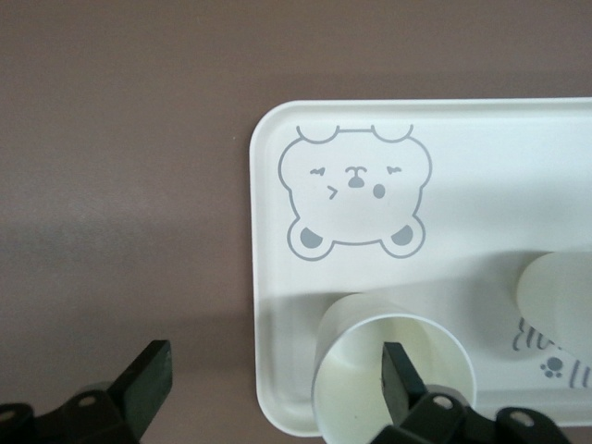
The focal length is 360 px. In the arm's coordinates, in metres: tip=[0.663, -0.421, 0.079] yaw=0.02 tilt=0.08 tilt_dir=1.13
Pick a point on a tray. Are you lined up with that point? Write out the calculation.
Tray: pixel (393, 196)
Spot straight below the gripper: (279, 316)
Error right in the picture ≈ 0.079 m
Error up in the picture ≈ 0.078 m
Picture right, in the arm's axes = (cos(yaw), sin(yaw)) = (cos(0.02), sin(0.02)) = (1.000, 0.020)
Picture up, in the arm's axes = (-sin(yaw), cos(yaw)) = (-0.020, 1.000)
Move = error right × picture right + error up × picture up = 0.079 × (1.000, 0.020) + 0.078 × (-0.020, 1.000) = (0.077, 0.080) m
New position = tip + move = (0.663, -0.421) + (0.077, 0.080) = (0.740, -0.341) m
Distance to move = √(0.077² + 0.080²) = 0.111 m
Lined up (within 0.02 m)? 0.111 ≥ 0.02, so no
